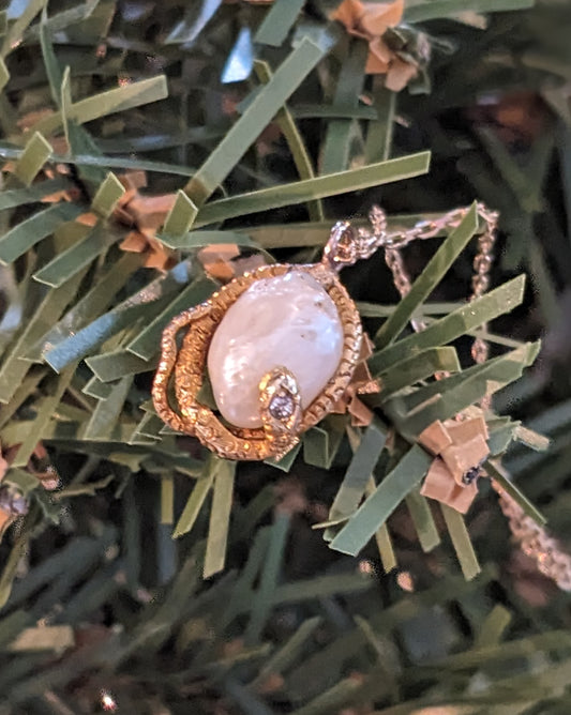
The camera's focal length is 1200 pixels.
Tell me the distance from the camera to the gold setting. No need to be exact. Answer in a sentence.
The gold setting lies at roughly 11 cm from the camera.
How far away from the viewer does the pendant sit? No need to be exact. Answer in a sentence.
The camera sees the pendant at a depth of 11 cm.
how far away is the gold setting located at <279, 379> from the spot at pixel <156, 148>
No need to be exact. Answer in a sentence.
Measured point to point, the spot at pixel <156, 148> and the gold setting located at <279, 379> are 3 cm apart.
